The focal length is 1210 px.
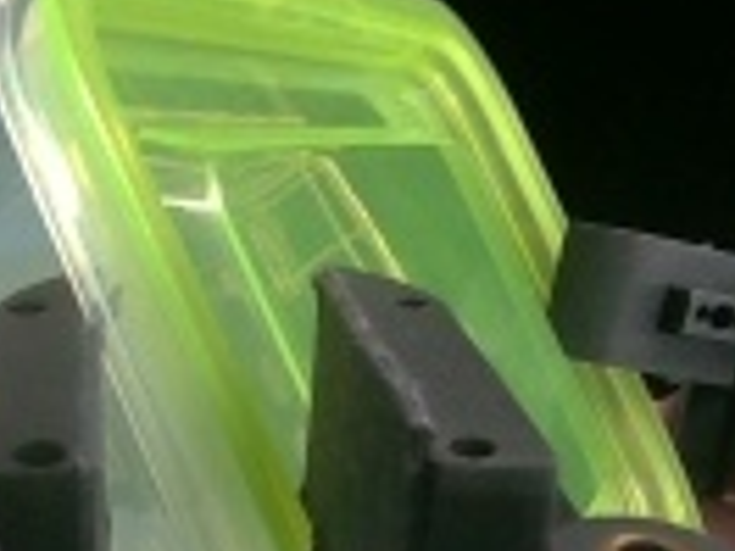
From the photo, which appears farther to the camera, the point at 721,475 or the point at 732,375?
the point at 721,475

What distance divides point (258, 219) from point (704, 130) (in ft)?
3.657

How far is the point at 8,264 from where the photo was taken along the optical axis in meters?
0.153

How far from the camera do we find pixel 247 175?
21.5 centimetres

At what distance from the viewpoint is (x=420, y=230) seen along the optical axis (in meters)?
0.227

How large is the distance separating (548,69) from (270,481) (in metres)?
1.225

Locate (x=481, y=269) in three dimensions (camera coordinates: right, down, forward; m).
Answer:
(0.020, -0.001, 0.229)

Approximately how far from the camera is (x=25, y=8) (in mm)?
124

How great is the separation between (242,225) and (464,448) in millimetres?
135

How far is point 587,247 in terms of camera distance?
22.3cm

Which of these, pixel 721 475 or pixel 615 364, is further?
pixel 721 475

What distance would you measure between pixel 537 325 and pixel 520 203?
22 millimetres

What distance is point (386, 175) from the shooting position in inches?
8.88

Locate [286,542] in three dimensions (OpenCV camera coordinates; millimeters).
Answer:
(-7, 23, 105)

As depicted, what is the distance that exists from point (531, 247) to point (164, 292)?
13.0cm

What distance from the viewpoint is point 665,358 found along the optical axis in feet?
0.748

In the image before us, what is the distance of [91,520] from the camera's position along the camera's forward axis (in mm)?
79

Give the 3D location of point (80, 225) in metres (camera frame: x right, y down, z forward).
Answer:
(-0.027, -0.005, 0.112)

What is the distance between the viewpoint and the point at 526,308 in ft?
0.754

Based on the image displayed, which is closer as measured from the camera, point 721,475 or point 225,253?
point 225,253

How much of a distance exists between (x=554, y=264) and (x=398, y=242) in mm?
28
